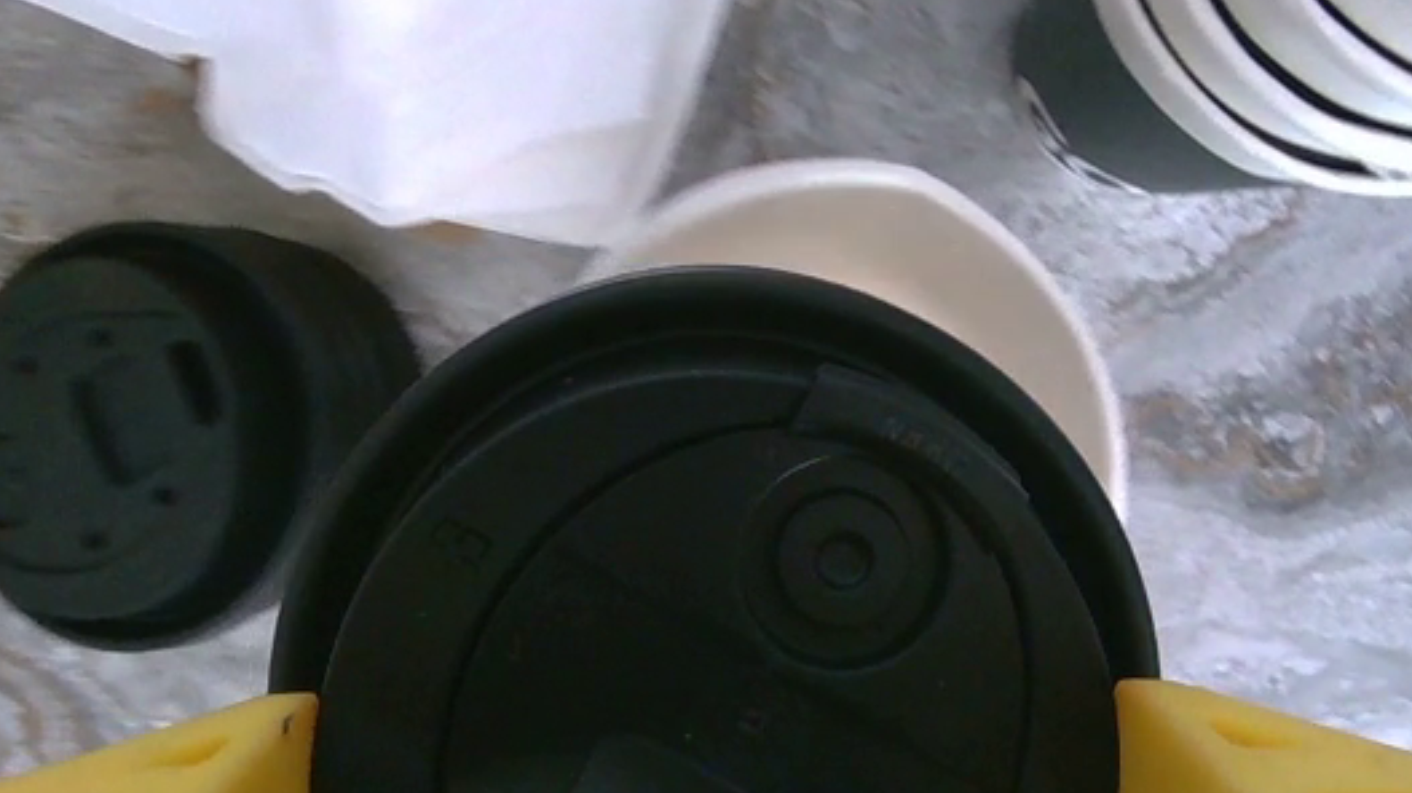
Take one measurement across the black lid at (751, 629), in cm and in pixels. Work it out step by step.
Physical size ≈ 8.2 cm
Edges: (279, 629), (1150, 629)
Size in the image = 1150 − 279 = 871 px
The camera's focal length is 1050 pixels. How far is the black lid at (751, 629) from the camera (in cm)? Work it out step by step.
Distance from the camera = focal length × physical size / size in the image = 1050 × 8.2 / 871 = 9.9 cm
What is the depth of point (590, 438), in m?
0.09
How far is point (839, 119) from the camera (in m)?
0.26
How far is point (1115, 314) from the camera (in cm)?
25.6
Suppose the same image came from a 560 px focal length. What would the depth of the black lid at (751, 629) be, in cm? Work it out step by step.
Distance from the camera = focal length × physical size / size in the image = 560 × 8.2 / 871 = 5.3 cm
